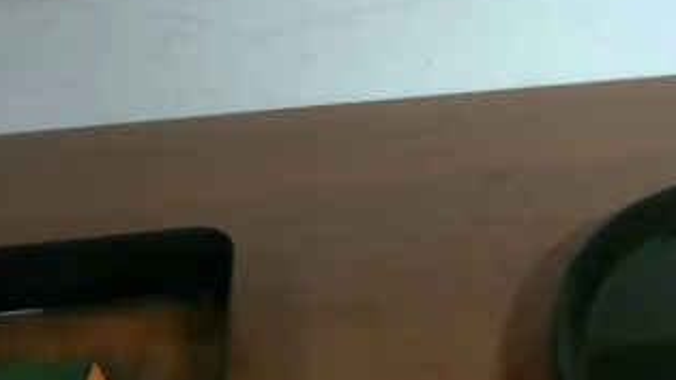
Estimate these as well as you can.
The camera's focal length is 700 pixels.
does pixel (496,194) sit further than 90 cm away from the lens
Answer yes or no.
=> no
how far between pixel (82,101) and pixel (496,194)
Round it. Tell me briefly.
=> ~36 cm
Need to know if pixel (82,101) is further from the camera than pixel (174,351). Answer yes or no.
=> yes
Say whether pixel (78,333) is located less than 20 cm from the camera that shot this. Answer yes or no.
=> no
Report the depth value at pixel (41,28). Round it. Answer in a sentence.
=> It's 58 cm away.
